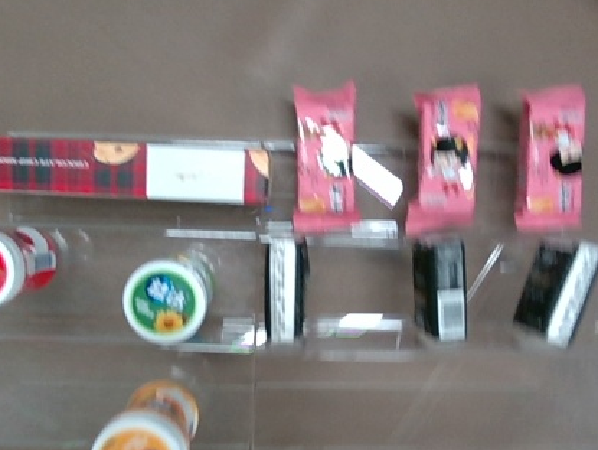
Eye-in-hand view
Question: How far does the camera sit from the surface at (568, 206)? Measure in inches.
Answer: about 19.2 inches

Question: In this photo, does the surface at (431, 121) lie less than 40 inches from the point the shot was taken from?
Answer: yep

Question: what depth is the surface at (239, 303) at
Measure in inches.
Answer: about 20.8 inches

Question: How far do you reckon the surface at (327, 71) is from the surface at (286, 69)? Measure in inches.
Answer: about 1.6 inches

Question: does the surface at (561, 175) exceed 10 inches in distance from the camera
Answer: yep

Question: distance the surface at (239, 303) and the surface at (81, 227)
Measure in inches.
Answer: about 6.5 inches

